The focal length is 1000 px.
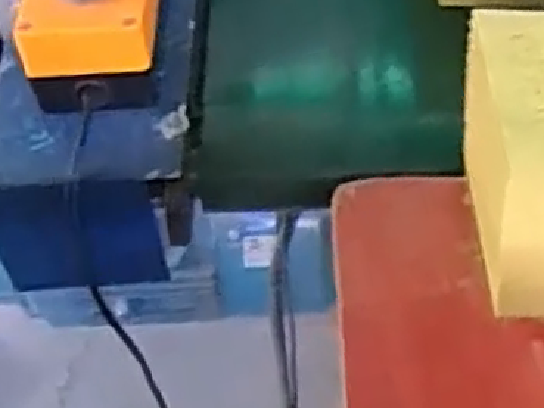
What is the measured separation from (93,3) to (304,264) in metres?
0.70

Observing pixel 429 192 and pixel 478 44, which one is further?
pixel 429 192

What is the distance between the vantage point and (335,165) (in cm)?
61.1

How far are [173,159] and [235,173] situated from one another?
0.05 m

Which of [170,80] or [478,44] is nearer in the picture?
[478,44]

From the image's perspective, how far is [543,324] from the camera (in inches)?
20.84

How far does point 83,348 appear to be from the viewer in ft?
4.89

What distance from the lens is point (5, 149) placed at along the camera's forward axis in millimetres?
600

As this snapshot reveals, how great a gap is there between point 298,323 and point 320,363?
0.184ft

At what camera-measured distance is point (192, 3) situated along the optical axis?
0.68 m

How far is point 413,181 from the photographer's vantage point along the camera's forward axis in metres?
0.60

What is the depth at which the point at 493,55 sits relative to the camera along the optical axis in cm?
52.1

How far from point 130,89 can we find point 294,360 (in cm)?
71.9

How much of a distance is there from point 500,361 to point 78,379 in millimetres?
1055

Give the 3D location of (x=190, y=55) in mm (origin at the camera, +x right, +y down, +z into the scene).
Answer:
(-52, -97, 651)

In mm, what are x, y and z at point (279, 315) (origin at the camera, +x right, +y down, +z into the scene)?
(12, 137, 1271)

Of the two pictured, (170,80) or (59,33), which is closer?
(59,33)

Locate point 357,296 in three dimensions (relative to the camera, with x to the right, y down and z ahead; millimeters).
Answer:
(47, 50, 553)

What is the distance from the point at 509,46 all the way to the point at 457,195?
11.0 cm

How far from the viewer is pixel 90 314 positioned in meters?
1.30

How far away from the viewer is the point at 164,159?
0.58 metres
